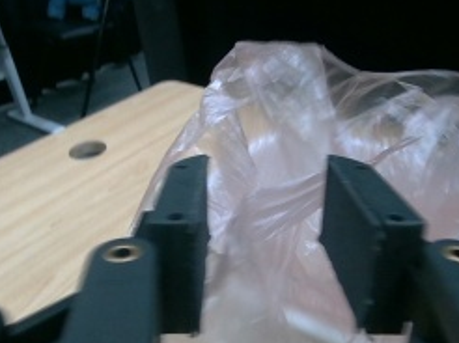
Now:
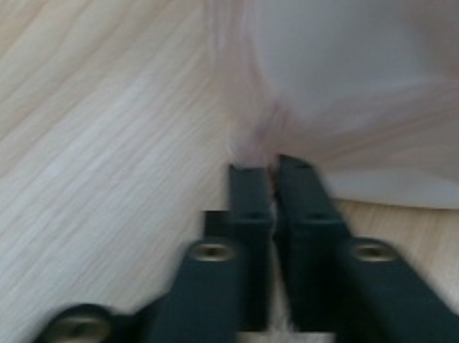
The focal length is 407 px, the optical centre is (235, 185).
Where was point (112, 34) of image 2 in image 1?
hidden
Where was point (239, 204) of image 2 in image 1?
on the gripper
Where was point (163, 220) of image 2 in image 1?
out of view
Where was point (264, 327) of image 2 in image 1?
on the gripper
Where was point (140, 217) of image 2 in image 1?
out of view
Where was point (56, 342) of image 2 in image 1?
on the gripper
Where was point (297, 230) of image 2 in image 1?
on the gripper
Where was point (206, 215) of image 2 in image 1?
on the gripper
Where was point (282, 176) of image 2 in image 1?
on the gripper
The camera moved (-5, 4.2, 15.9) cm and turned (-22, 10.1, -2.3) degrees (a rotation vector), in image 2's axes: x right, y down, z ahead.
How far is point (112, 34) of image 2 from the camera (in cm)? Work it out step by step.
In image 1: hidden, so can't triangulate
Depth ≈ 16.2 cm
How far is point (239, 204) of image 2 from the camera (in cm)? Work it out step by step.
In image 1: it moves with the camera, so can't triangulate
Depth ≈ 8.8 cm
